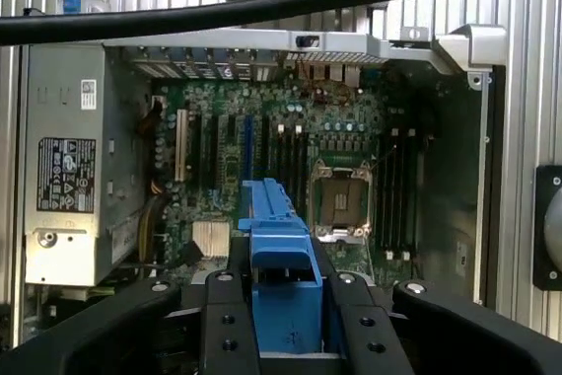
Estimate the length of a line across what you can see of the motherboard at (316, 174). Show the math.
True span ≈ 32.4 cm
Edge pixels: (150, 168), (413, 178)
Apparent span = √((413 − 150)² + (178 − 168)²) = 263 px
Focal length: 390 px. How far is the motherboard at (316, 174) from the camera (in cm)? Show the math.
Distance from the camera = focal length × true span / apparent span = 390 × 32.4 / 263 = 48.0 cm
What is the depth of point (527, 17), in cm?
49.4
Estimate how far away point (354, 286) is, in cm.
10.7
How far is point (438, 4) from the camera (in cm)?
49.4
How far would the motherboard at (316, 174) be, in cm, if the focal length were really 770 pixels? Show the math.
Distance from the camera = focal length × true span / apparent span = 770 × 32.4 / 263 = 94.9 cm
